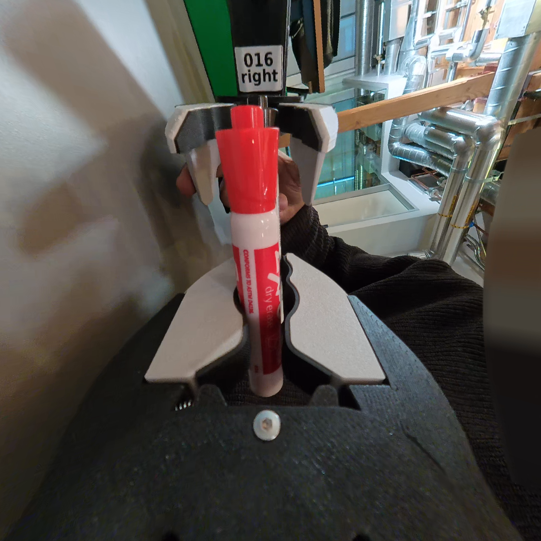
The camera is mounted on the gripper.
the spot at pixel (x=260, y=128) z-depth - 6 cm
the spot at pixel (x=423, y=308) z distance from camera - 31 cm
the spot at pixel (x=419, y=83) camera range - 308 cm
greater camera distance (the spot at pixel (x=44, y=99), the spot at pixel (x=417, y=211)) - The spot at pixel (x=417, y=211)
